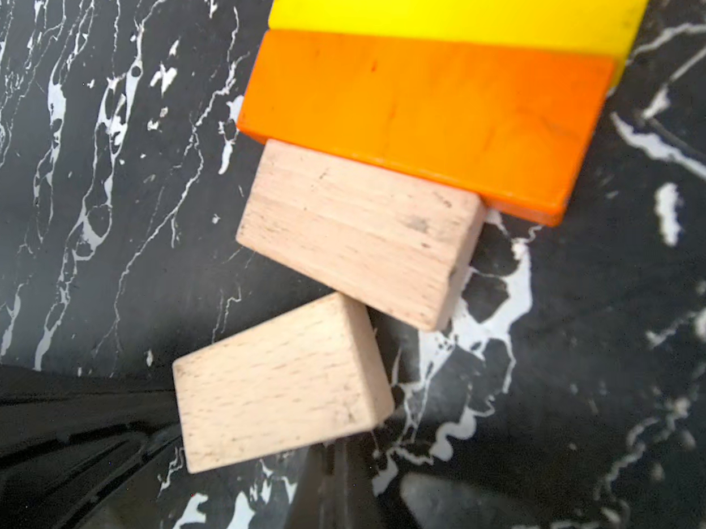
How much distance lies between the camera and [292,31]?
0.100 m

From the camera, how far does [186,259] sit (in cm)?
13.1

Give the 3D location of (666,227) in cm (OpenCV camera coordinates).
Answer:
(6.1, -0.7, 7.6)

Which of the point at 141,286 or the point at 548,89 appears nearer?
the point at 548,89

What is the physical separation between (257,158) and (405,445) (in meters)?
0.088

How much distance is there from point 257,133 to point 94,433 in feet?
0.272

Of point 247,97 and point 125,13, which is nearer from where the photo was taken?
point 247,97

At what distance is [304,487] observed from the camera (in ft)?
0.259

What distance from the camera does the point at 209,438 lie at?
0.311 feet

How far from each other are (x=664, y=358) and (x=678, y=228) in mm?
23

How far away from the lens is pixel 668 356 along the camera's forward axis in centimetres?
7.4

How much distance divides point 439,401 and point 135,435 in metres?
0.080

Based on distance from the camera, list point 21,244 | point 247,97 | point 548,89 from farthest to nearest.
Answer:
point 21,244, point 247,97, point 548,89

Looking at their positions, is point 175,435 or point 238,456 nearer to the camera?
point 238,456

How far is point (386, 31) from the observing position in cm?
8.7

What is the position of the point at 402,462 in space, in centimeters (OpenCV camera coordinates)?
(1.1, 4.3, 9.3)

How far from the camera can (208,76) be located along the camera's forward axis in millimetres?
135

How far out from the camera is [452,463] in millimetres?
88

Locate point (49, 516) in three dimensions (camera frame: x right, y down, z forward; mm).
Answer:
(-81, 62, 101)

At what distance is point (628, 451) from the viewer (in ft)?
0.248

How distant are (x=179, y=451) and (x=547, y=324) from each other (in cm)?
11.5

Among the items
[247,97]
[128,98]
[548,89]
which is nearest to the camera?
[548,89]
